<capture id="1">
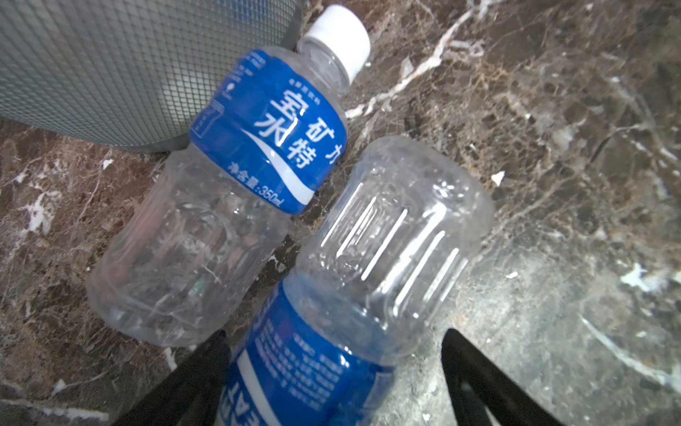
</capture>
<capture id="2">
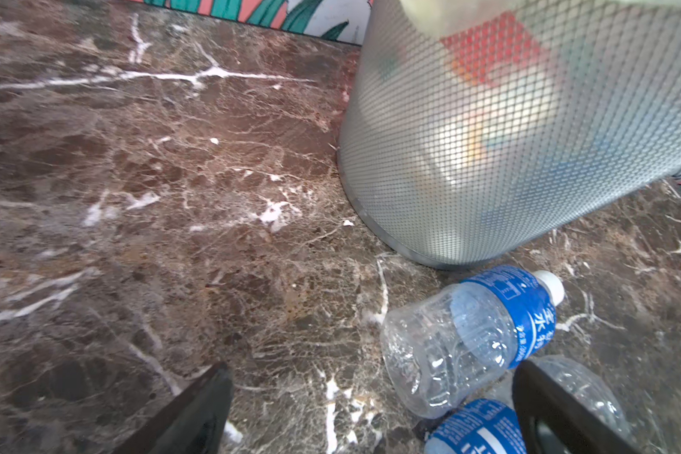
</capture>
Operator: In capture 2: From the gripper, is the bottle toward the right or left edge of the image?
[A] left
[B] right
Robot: B
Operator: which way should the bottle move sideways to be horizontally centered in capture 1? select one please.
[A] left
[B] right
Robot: B
